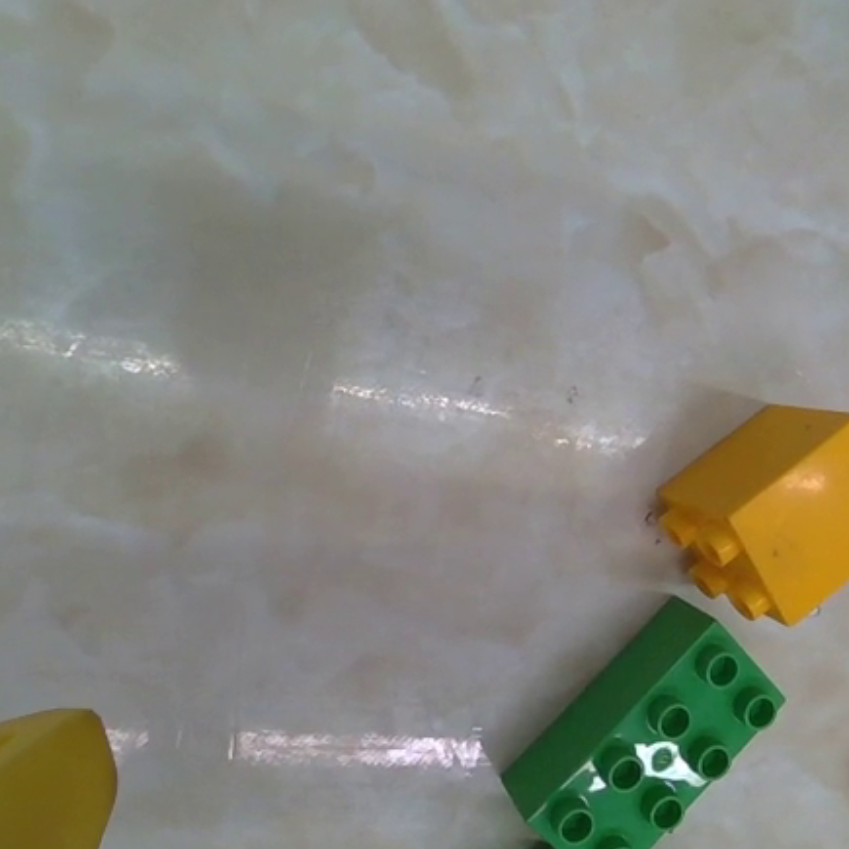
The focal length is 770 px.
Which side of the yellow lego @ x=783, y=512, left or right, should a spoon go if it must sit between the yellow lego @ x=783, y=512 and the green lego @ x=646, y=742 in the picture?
Left.

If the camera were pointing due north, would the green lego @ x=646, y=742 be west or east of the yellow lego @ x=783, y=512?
West.

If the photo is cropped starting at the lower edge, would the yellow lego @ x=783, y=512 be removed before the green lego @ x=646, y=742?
No.

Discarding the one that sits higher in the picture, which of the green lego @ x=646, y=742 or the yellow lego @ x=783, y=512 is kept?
The green lego.

